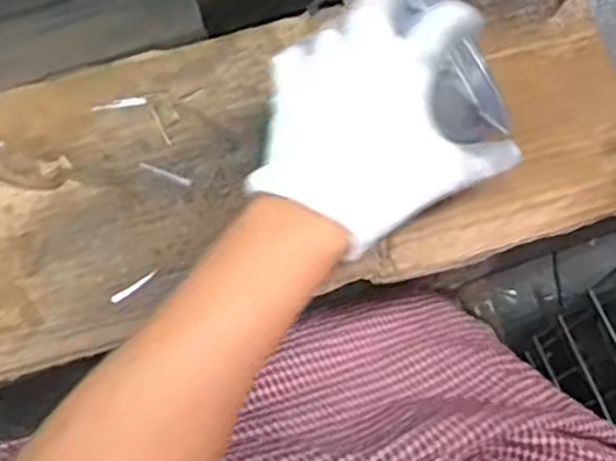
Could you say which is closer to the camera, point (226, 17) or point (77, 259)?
point (77, 259)

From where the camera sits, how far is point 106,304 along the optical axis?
1.681 ft

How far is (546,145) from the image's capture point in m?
0.527

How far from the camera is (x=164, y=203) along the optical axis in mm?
538

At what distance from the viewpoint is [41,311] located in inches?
20.25

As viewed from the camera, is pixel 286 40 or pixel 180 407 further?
pixel 286 40

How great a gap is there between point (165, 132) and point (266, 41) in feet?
0.325

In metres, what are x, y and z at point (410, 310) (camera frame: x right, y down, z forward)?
(0.093, 0.073, 0.702)

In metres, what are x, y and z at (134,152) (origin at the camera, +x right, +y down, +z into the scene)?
(-0.116, -0.052, 0.553)

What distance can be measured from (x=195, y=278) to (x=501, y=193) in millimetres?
231

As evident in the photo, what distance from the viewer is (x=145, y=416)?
0.343m

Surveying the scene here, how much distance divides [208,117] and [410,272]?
17.8 centimetres

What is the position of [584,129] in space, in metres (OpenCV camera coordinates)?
(0.190, -0.070, 0.525)

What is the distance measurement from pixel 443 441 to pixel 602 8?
0.340m

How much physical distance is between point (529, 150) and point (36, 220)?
33.1cm

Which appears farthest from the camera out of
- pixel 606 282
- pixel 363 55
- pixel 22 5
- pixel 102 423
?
pixel 606 282

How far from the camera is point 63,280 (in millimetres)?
521

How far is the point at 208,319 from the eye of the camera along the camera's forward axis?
0.367 metres

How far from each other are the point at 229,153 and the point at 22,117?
145 millimetres

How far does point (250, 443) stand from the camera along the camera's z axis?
0.483 meters

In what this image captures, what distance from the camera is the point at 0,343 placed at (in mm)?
508

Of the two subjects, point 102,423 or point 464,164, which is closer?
point 102,423

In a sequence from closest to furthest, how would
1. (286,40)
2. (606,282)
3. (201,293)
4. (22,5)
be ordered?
(201,293) < (22,5) < (286,40) < (606,282)
